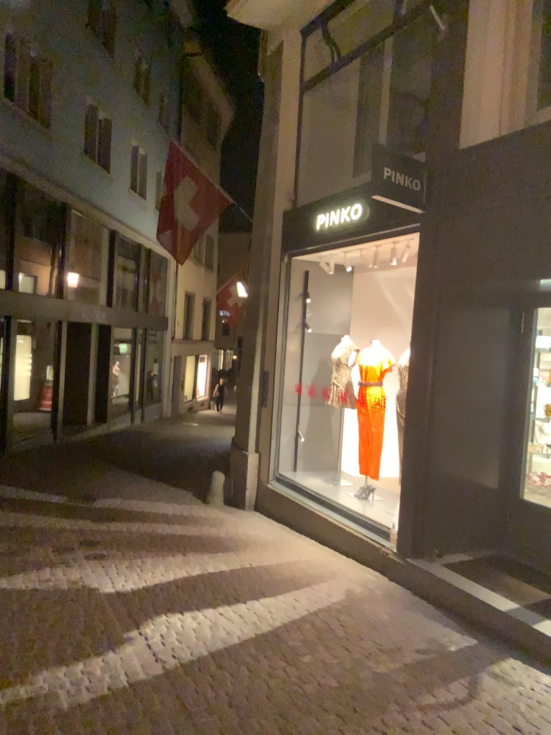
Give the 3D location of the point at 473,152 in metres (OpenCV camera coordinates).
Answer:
(1.52, -1.58, 4.67)

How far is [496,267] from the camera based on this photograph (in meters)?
4.47

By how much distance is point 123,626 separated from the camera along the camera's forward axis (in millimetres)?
4133

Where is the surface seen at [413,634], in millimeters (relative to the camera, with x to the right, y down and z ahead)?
(927, 1836, 4094)

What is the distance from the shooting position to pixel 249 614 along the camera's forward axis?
172 inches

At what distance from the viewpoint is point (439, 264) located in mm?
4969

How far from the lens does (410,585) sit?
4941 millimetres

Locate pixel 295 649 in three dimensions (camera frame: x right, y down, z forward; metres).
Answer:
(0.13, 1.82, 3.85)

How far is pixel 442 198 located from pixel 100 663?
13.5 feet

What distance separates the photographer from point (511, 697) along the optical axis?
3.30 m

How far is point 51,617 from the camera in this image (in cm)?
423

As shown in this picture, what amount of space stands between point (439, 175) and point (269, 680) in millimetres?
3889

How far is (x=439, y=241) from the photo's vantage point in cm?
496

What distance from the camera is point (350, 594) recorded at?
477cm
